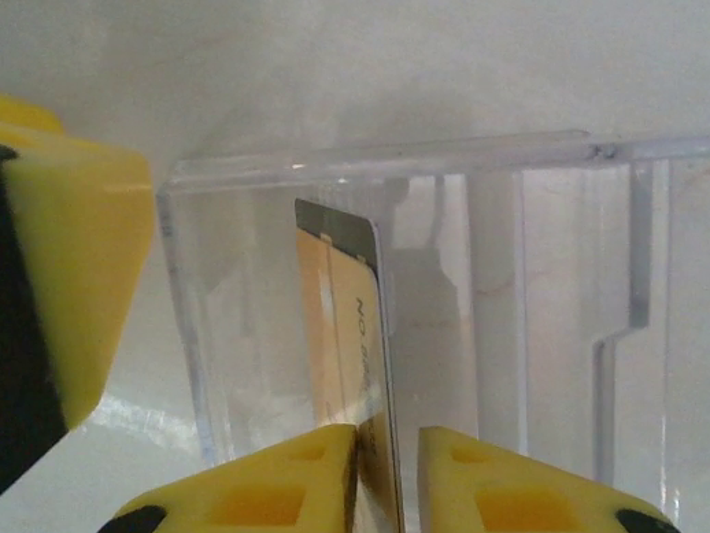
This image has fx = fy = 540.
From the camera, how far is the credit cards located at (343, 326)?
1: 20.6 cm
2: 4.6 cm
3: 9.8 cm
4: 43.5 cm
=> 3
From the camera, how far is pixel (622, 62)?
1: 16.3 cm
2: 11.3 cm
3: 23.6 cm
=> 2
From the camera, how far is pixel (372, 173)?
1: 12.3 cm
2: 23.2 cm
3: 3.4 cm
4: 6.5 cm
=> 1
